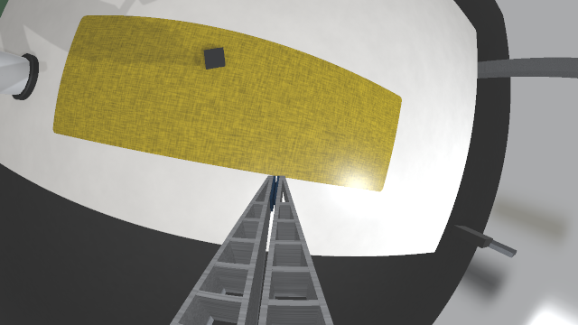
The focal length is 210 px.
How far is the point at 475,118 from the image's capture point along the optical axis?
1.833 meters

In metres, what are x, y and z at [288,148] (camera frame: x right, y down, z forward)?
(-0.001, -0.023, 0.349)

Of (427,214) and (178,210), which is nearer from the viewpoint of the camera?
(178,210)

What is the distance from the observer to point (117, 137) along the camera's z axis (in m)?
0.256

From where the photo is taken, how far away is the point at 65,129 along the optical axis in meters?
0.215

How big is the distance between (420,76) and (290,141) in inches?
14.68

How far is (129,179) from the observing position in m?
0.273

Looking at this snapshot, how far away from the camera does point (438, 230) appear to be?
0.562m

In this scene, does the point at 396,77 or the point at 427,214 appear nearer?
the point at 396,77

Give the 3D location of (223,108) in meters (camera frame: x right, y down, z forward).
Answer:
(-0.099, -0.081, 0.305)

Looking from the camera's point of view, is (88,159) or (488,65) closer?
(88,159)

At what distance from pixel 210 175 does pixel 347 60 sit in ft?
1.028

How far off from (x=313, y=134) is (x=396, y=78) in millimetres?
240

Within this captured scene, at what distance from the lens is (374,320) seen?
1.827m

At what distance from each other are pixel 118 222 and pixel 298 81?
4.041 feet

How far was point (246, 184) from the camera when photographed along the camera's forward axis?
337mm

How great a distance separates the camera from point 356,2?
0.341 m
